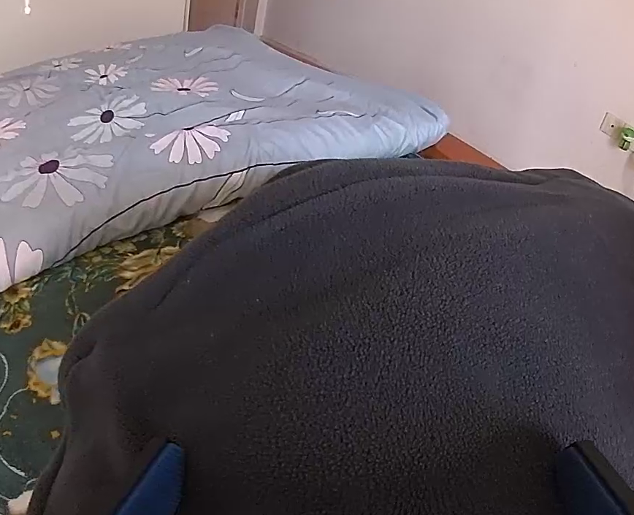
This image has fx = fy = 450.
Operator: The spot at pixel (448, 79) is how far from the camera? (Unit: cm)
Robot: About 203 centimetres
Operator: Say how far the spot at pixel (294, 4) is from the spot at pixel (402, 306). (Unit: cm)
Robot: About 327 centimetres
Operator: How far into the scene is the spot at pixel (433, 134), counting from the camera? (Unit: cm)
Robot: About 82 centimetres
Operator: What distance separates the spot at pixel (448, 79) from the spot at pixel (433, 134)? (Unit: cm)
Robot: About 143 centimetres
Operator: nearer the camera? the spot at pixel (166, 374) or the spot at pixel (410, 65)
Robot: The spot at pixel (166, 374)
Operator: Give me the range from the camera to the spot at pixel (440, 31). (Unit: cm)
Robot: About 198 centimetres
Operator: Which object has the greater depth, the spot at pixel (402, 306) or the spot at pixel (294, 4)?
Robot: The spot at pixel (294, 4)
